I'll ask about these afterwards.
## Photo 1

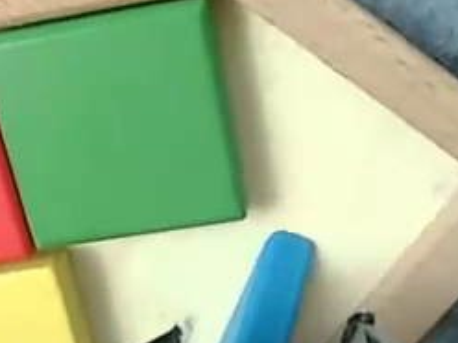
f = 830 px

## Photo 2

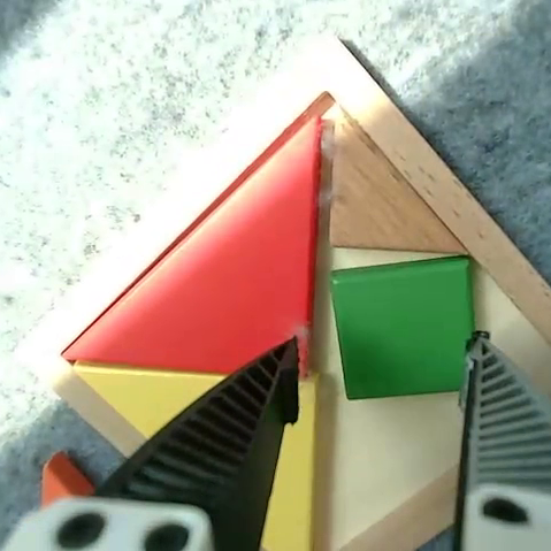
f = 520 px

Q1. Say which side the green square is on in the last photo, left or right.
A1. right

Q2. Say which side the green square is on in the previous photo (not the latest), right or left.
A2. left

